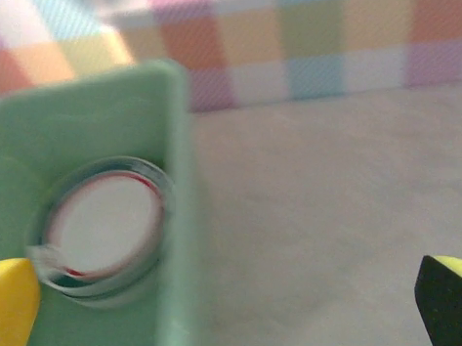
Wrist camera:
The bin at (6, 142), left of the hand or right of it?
left
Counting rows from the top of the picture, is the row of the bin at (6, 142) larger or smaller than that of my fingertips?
Smaller.
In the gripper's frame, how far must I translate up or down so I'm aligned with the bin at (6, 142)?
134mm down.
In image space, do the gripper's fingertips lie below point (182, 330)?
No.
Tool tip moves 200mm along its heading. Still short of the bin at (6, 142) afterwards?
Yes.
